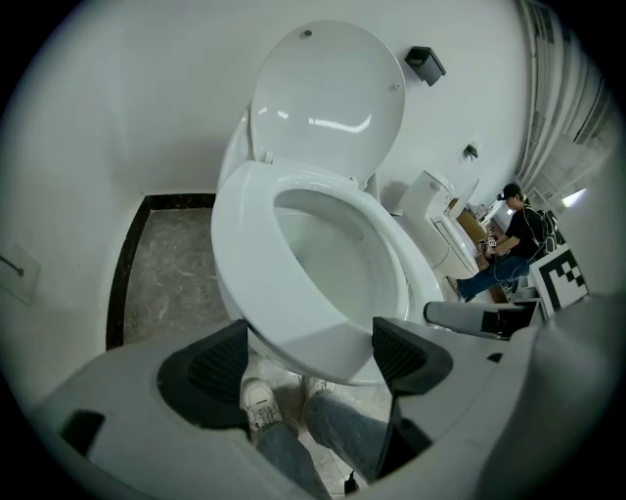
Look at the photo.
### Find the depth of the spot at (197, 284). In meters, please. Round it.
Roughly 0.45 m from the viewpoint.

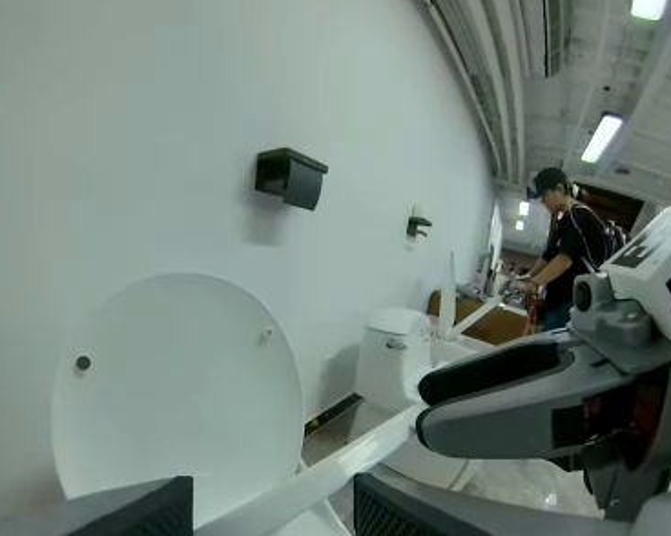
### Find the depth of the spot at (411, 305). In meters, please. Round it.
Roughly 1.98 m from the viewpoint.

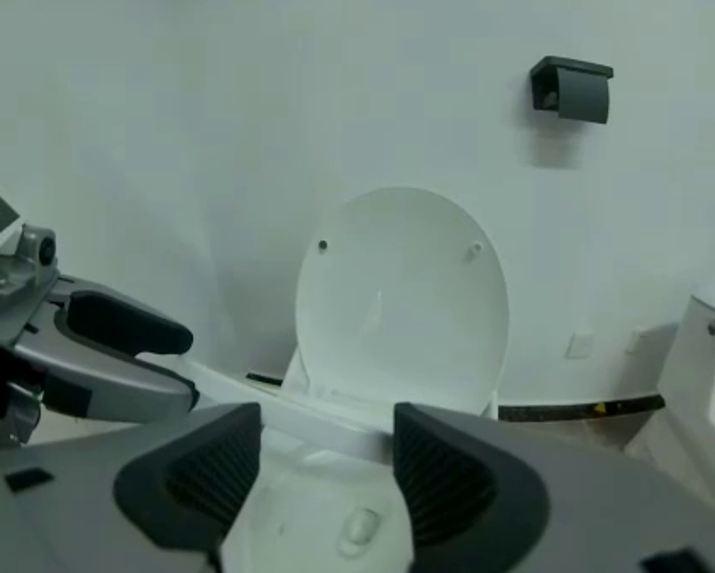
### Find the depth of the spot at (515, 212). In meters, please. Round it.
Roughly 0.59 m from the viewpoint.

